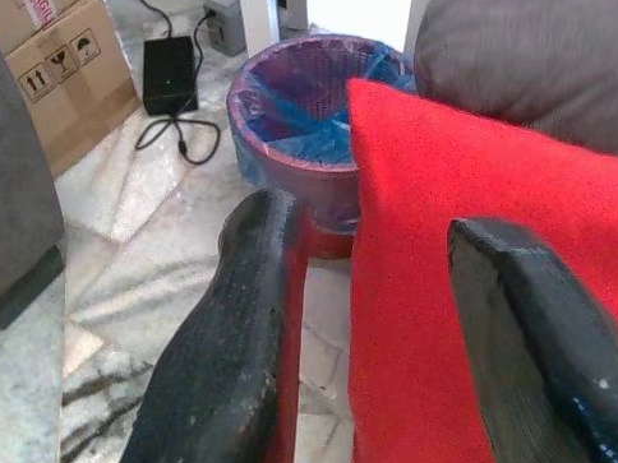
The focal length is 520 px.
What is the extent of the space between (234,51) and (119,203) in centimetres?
42.2

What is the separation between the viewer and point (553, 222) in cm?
22.4

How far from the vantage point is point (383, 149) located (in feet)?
0.952

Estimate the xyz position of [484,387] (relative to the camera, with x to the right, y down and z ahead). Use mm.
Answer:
(28, 25, 84)

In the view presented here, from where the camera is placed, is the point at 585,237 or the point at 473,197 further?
the point at 473,197

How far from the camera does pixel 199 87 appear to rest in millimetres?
1041

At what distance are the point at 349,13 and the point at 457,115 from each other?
0.946 metres

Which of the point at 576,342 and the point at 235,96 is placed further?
the point at 235,96

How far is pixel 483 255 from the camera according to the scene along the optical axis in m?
0.082

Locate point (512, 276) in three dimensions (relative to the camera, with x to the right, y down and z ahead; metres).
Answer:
(0.029, 0.006, 0.073)

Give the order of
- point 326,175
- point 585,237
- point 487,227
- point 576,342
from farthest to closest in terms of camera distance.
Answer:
point 326,175
point 585,237
point 487,227
point 576,342

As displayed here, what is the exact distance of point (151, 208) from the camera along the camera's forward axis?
34.81 inches

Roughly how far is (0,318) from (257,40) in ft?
1.886

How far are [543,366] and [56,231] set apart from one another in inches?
30.70

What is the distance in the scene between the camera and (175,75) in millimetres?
1003

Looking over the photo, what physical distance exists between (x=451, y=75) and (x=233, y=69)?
0.861 m

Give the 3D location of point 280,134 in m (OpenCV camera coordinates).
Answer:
(-0.039, -0.132, 0.701)

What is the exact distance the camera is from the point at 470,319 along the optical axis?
0.300 feet

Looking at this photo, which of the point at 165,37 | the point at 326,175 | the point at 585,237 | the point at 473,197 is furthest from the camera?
the point at 165,37

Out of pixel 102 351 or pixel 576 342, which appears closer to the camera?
pixel 576 342

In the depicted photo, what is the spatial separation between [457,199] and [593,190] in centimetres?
6.9

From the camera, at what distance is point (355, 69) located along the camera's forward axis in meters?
0.740

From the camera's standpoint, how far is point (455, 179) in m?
0.268
